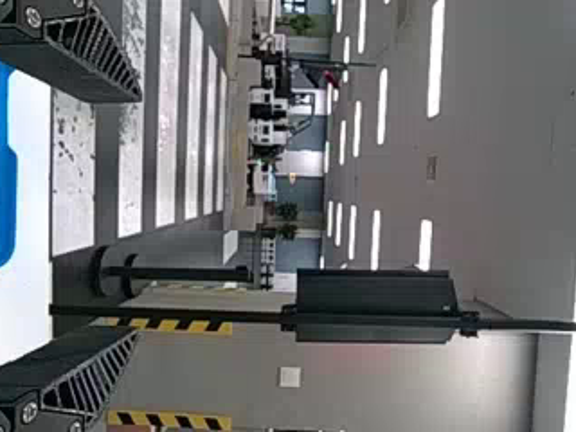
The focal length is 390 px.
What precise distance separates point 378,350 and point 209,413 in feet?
3.73

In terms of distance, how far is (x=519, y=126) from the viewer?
2.76 metres

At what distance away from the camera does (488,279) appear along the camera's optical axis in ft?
10.13

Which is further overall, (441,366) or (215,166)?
(215,166)

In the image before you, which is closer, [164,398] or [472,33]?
[164,398]

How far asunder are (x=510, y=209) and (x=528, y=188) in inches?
10.16

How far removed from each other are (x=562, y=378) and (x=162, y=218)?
310.2cm

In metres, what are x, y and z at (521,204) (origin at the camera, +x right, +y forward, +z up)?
(1.609, 2.696, 0.082)

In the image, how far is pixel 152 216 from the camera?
10.504 feet

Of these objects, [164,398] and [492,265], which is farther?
[492,265]

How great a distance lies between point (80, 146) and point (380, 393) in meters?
2.28

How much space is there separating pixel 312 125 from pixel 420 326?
11.60 m

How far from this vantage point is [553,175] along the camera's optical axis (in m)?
2.37

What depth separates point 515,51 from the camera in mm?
2840

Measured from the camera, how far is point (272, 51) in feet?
29.08

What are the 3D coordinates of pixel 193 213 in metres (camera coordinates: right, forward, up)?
(-1.122, 4.600, 0.033)

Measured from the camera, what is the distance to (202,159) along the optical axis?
4.97 m

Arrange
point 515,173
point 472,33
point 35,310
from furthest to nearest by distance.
1. point 472,33
2. point 515,173
3. point 35,310

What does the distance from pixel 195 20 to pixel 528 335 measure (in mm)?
4237

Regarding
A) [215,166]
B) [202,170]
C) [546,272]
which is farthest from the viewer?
[215,166]

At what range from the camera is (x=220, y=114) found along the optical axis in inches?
239.59

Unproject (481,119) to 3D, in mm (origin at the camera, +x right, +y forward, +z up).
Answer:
(1649, 3326, 824)

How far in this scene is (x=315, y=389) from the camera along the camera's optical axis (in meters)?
2.45
